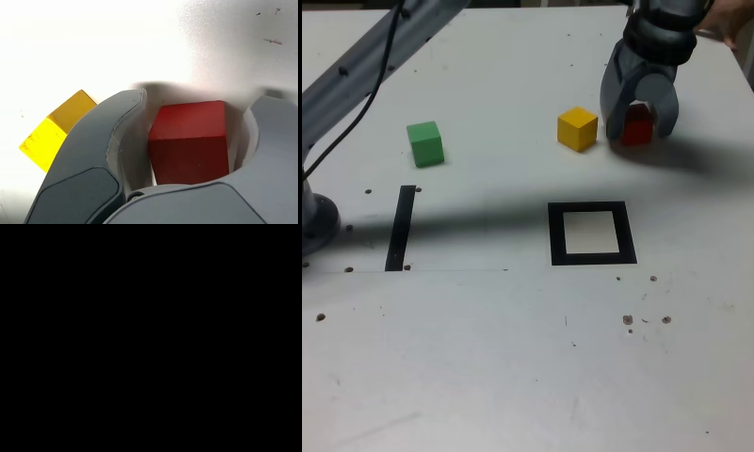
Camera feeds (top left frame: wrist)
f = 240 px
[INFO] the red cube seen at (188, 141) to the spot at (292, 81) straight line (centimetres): 6.9
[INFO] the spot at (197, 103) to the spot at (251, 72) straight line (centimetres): 3.5
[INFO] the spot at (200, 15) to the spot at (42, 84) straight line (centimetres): 11.8
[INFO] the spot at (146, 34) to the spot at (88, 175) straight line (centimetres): 9.3
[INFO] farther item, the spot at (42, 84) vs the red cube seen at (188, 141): spot at (42, 84)
